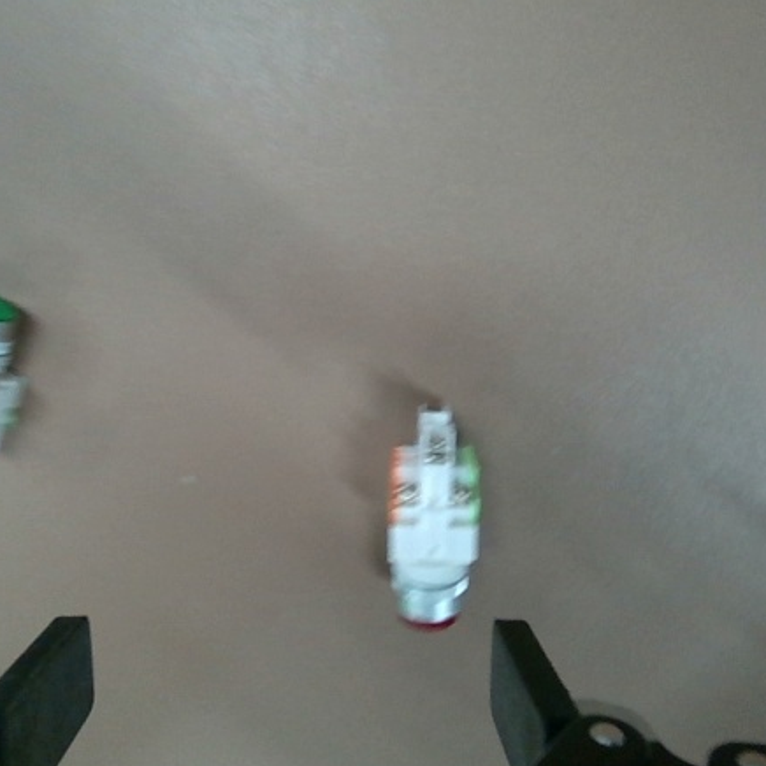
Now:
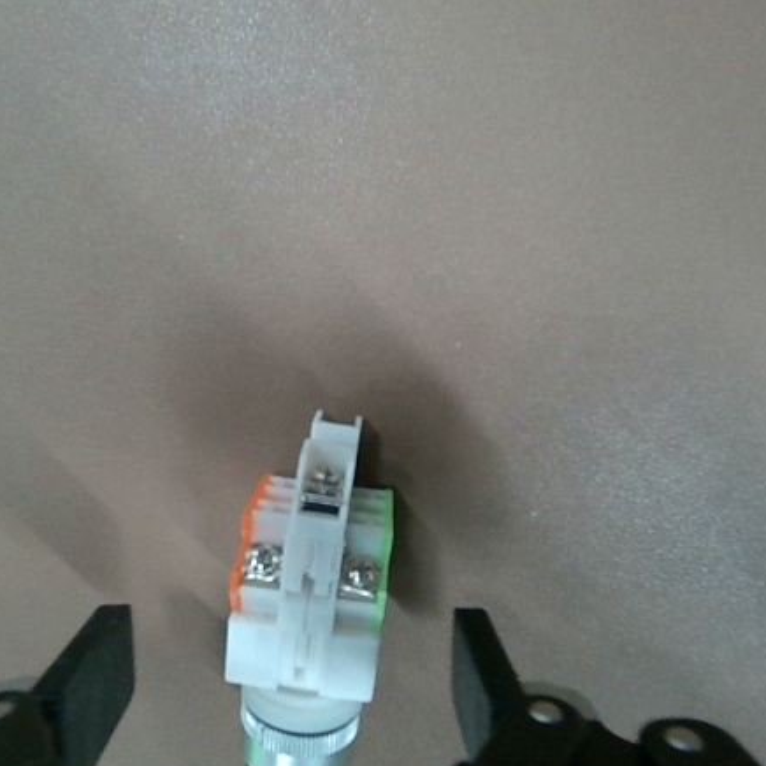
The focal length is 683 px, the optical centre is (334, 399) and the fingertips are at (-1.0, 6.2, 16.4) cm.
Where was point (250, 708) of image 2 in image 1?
[402, 578]
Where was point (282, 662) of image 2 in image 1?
[421, 547]
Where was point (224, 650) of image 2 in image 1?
[386, 544]
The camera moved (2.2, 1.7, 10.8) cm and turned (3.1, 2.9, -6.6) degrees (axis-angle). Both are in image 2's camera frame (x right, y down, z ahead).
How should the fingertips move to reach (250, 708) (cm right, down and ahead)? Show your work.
Match in image 1: (402, 578)
Lens distortion: small
Without the rotation = (402, 578) rotated by (-3.1, -2.9, 6.6) degrees = (345, 622)
Shift in x = 345 - 250 = 95 px
Pixels from centre = 345 - 334 = 11 px
Depth = (focal length * move right - pixels from centre * move ahead) / shift = (683 * 2.2 - 11 * 10.8) / 95 = (1502.6 - 118.8) / 95 = 1383.8 / 95 = 14.6 cm
Right of the camera = (x - centre x) * depth / focal length = (250 - 334) * 14.6 / 683 = -1.8 cm
Down from the camera = (y - centre y) * depth / focal length = (708 - 399) * 14.6 / 683 = 6.6 cm
Offset = (right, down, depth) - fingertips = (-1.8, 6.6, 14.6) - (-1.0, 6.2, 16.4) = (-0.8, 0.4, -1.8) cm
If I closed now, would that point be between the fingertips? yes
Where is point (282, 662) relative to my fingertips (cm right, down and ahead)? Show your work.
Match in image 1: (421, 547)
Lens distortion: small
Without the rotation = (421, 547) rotated by (-3.1, -2.9, 6.6) degrees = (367, 593)
Shift in x = 367 - 282 = 85 px
Pixels from centre = 367 - 334 = 33 px
Depth = (focal length * move right - pixels from centre * move ahead) / shift = (683 * 2.2 - 33 * 10.8) / 85 = (1502.6 - 356.4) / 85 = 1146.2 / 85 = 13.5 cm
Right of the camera = (x - centre x) * depth / focal length = (282 - 334) * 13.5 / 683 = -1.0 cm
Down from the camera = (y - centre y) * depth / focal length = (662 - 399) * 13.5 / 683 = 5.2 cm
Offset = (right, down, depth) - fingertips = (-1.0, 5.2, 13.5) - (-1.0, 6.2, 16.4) = (0.0, -1.0, -2.9) cm
If I closed now, would that point be between the fingertips? maybe
